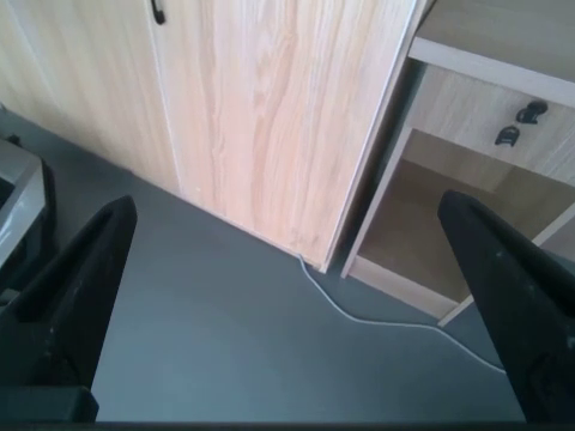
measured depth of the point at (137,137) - 0.929 meters
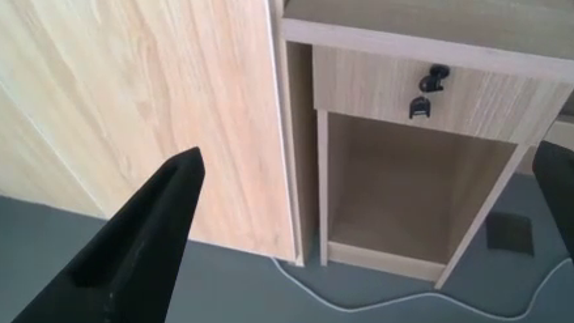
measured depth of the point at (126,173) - 0.788 meters
